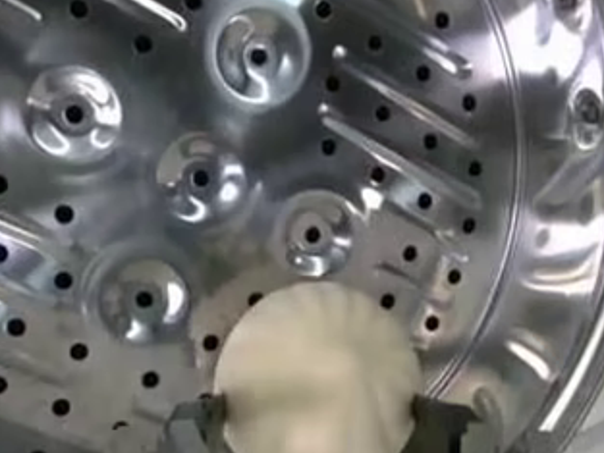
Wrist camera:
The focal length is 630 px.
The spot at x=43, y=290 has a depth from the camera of 9.2 in.
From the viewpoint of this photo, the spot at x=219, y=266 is 10.0 in away.
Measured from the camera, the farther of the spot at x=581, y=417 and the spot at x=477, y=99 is the spot at x=477, y=99.
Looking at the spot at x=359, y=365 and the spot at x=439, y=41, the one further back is the spot at x=439, y=41.
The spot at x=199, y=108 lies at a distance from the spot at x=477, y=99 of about 4.7 in.
